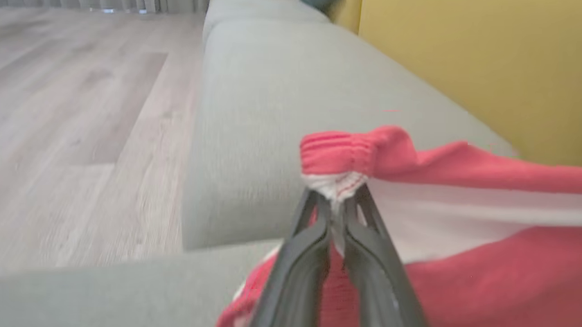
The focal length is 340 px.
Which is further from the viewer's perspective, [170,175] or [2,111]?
[2,111]

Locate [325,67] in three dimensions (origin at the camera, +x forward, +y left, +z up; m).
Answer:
(0.779, -0.082, 0.223)

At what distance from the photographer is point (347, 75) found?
742 mm

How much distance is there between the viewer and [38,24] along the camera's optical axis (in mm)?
2512

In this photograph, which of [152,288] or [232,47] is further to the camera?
[232,47]

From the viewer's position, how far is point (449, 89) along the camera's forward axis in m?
0.788

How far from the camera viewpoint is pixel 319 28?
1209 mm

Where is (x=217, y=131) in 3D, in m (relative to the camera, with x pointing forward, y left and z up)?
(0.549, 0.114, 0.051)

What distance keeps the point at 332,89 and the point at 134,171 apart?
2.241 feet

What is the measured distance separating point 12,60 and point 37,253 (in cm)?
152.8

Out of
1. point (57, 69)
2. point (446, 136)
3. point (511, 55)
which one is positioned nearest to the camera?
point (446, 136)

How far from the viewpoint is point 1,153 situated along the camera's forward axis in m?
1.092

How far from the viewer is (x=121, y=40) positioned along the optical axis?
2270 millimetres

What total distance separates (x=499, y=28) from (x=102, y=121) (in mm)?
1293

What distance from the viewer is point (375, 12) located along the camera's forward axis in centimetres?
121.1

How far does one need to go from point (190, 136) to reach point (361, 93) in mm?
763

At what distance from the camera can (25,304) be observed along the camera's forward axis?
0.269 metres

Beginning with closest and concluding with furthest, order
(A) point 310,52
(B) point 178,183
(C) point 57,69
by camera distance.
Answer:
(A) point 310,52
(B) point 178,183
(C) point 57,69

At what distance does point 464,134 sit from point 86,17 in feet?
10.285

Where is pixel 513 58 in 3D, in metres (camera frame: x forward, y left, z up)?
(0.594, -0.427, 0.203)

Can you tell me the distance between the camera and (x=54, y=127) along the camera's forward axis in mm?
1248

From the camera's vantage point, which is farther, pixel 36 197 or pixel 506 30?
pixel 36 197

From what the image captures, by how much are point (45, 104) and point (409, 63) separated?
4.478 ft
